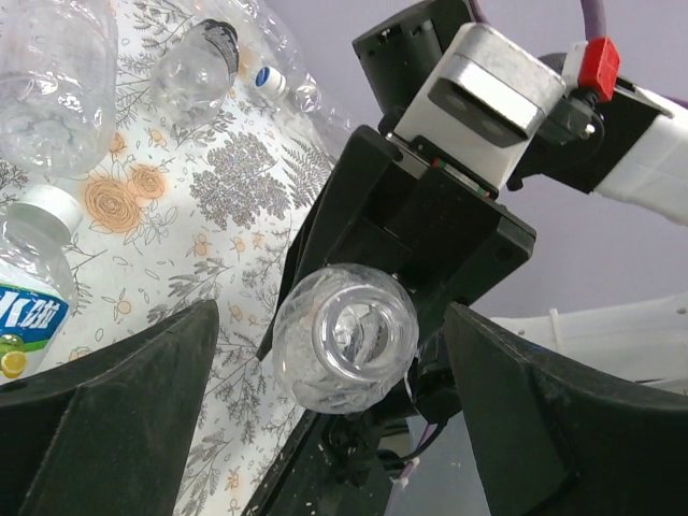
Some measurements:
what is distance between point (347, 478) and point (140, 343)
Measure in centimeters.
35.8 centimeters
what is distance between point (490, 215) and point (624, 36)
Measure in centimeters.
44.8 centimeters
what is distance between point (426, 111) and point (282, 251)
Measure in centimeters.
27.9 centimeters
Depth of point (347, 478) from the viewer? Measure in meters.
0.400 meters
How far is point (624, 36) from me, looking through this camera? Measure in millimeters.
478 millimeters
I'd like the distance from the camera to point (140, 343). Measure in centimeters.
10.1 centimeters
